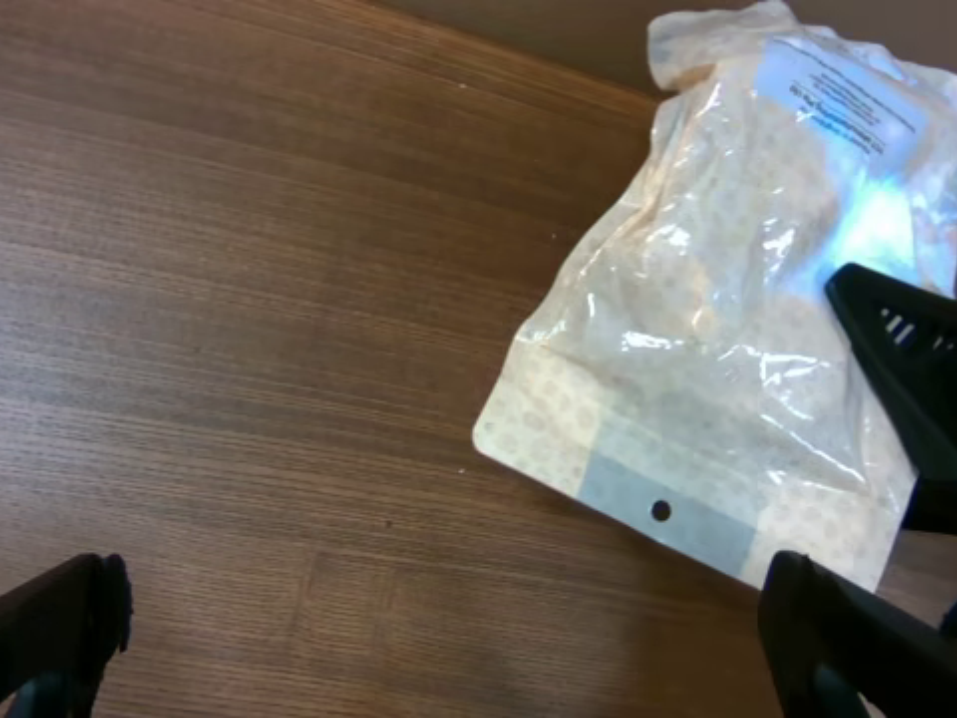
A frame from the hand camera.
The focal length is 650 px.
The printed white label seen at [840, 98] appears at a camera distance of 22.9 centimeters.
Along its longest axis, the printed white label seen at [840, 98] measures 6.6 centimeters.
